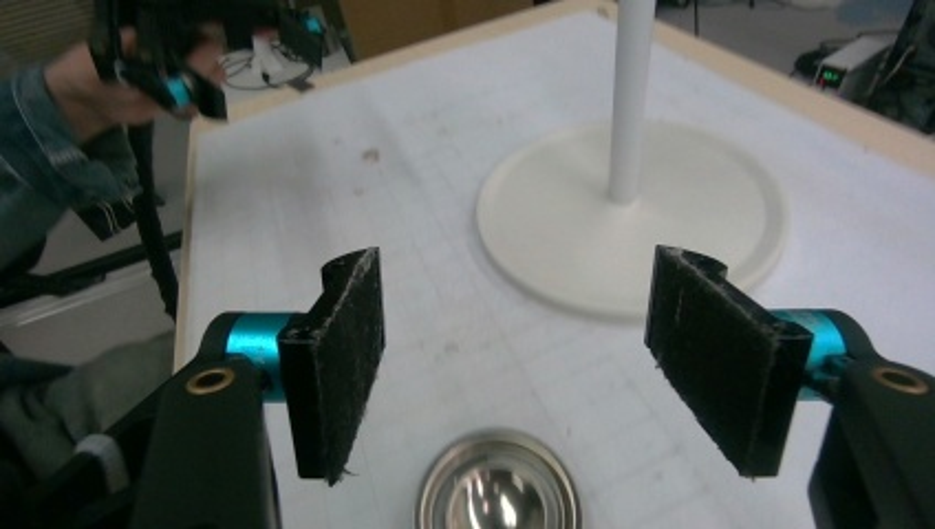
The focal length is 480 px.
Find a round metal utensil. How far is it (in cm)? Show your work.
Pixel: (497, 483)
Edge pixels: (424, 479), (570, 479)
Size in the image = 570 - 424 = 146 px
Physical size ≈ 6.6 cm
Distance from the camera = focal length × physical size / size in the image = 480 × 6.6 / 146 = 21.7 cm
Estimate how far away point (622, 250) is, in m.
0.299
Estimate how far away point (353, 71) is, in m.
0.639
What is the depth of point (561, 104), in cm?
46.0
